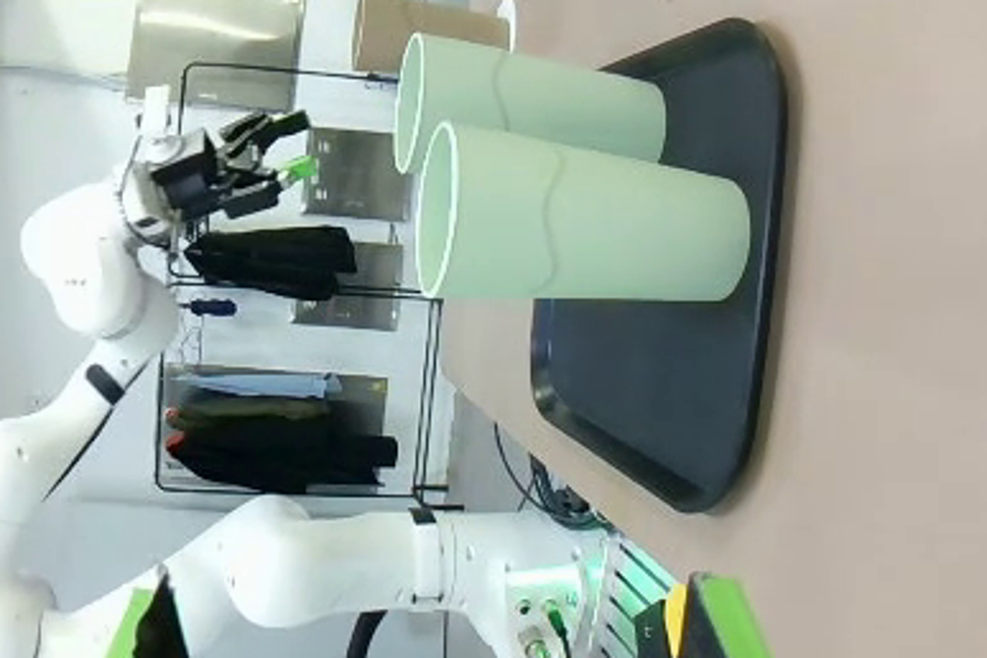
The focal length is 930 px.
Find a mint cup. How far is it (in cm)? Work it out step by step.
Pixel: (519, 215)
Edges: (581, 296), (583, 148)
Span in pixels = √((583 − 581)² + (296 − 148)²) = 148 px
True span ≈ 7.2 cm
Depth = focal length × true span / span in pixels = 930 × 7.2 / 148 = 45.2 cm
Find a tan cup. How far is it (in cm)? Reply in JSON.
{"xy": [383, 24], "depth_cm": 89.1}
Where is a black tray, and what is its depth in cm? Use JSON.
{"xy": [649, 383], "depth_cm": 55.9}
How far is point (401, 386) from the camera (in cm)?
429.1
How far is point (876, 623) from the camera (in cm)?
32.8
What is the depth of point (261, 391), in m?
4.004
